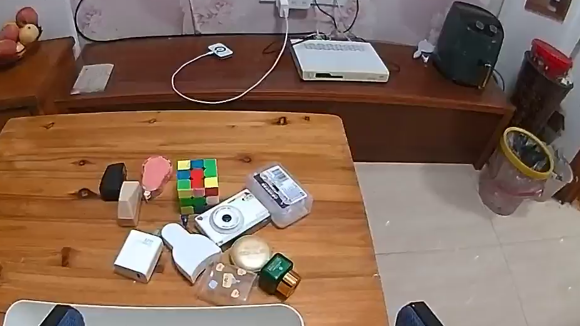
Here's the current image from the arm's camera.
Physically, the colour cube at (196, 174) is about 0.073 metres in length.
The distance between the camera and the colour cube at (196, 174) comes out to 0.500 metres.
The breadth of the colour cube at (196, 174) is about 0.052 metres.
